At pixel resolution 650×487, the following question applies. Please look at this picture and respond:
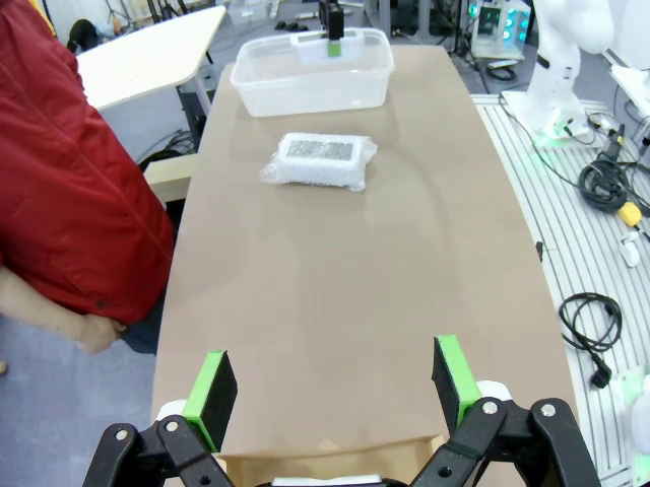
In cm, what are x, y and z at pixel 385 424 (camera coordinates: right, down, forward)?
(7.2, 22.1, 42.6)

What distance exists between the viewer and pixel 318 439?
42.3 cm

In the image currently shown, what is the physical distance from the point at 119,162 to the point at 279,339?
1.502 ft

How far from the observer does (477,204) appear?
23.19 inches

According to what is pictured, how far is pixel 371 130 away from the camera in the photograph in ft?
2.297

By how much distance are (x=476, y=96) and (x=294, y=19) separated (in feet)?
8.906

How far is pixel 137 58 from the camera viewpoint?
1036 millimetres

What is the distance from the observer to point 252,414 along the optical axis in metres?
0.445

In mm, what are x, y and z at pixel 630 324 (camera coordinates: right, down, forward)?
(622, 154, 566)

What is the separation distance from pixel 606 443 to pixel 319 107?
0.875 metres

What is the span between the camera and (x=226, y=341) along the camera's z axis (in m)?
0.502

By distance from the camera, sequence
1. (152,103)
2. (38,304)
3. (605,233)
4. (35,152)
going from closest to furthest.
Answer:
(35,152), (38,304), (605,233), (152,103)

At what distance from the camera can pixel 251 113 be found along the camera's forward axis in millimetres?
733

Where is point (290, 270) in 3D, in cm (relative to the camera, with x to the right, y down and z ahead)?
(-5.6, 3.1, 55.4)

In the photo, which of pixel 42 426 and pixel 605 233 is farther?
pixel 42 426

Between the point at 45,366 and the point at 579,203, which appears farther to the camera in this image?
the point at 45,366

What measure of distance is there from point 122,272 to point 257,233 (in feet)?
0.956

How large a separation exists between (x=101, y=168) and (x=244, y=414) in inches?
19.09

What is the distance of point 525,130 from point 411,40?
77.45 inches

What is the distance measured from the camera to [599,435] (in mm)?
471

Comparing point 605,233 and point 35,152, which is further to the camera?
point 605,233

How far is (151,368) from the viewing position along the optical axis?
4.707ft

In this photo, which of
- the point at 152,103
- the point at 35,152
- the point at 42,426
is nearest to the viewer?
the point at 35,152
